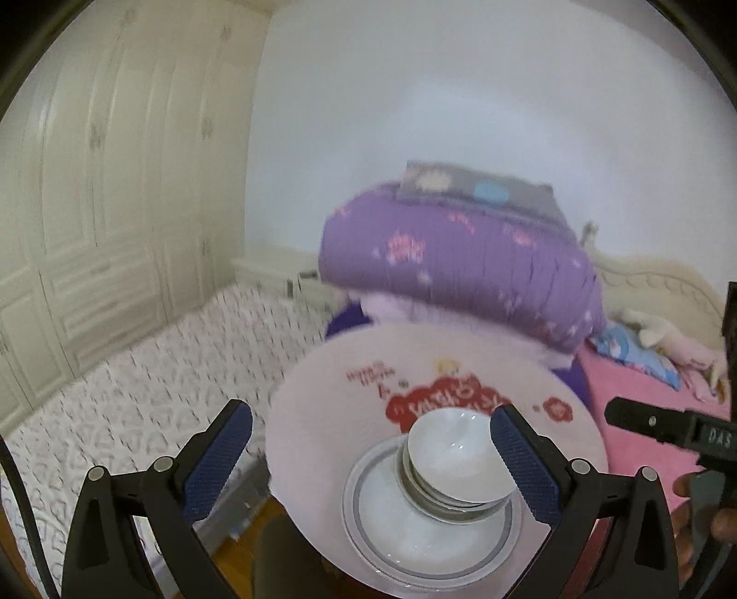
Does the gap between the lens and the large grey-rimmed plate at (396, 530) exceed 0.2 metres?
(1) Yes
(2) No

1

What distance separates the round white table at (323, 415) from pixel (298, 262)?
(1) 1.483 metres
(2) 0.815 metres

1

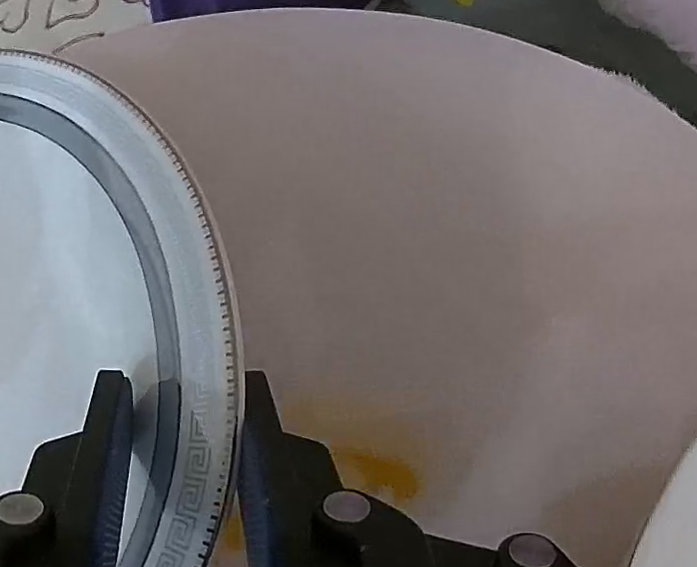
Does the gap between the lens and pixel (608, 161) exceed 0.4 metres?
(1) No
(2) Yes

1

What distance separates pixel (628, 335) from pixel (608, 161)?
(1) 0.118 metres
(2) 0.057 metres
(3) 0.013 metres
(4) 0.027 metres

2

